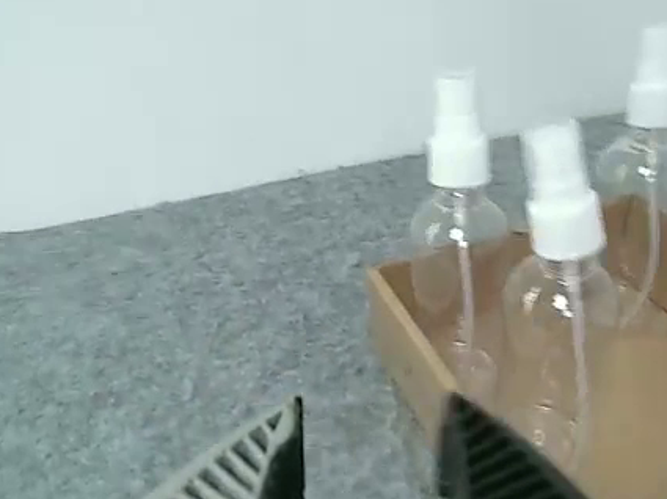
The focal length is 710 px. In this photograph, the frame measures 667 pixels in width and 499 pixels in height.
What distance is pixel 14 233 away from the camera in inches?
19.08

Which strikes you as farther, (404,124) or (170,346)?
(404,124)

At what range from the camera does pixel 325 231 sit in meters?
0.450

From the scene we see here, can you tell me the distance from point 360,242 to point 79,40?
0.208m

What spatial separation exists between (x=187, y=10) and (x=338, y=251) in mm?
175

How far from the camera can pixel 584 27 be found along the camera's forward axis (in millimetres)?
526

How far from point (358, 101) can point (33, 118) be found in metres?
0.213

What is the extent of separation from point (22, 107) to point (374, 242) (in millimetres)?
235

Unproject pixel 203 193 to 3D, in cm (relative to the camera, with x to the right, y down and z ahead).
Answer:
(-9.4, -4.0, 52.5)

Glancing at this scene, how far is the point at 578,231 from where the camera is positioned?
0.686 feet

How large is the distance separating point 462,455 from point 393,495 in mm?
196

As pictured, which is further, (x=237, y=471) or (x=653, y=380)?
(x=653, y=380)

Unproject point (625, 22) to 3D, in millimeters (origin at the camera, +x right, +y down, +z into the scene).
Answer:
(220, -170, 534)

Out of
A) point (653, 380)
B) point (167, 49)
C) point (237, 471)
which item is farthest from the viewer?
point (167, 49)

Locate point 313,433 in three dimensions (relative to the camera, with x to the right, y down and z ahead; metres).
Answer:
(-0.009, 0.084, 0.319)

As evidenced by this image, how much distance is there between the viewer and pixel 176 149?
1.649ft

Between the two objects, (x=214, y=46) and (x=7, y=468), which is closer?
(x=7, y=468)

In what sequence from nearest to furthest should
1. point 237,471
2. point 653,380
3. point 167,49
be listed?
point 237,471, point 653,380, point 167,49

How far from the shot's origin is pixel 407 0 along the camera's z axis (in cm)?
48.2

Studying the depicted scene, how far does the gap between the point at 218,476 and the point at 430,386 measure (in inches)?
7.90

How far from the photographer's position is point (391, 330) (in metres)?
0.326

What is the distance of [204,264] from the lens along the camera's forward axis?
1.433 feet

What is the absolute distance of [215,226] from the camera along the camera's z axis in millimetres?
465
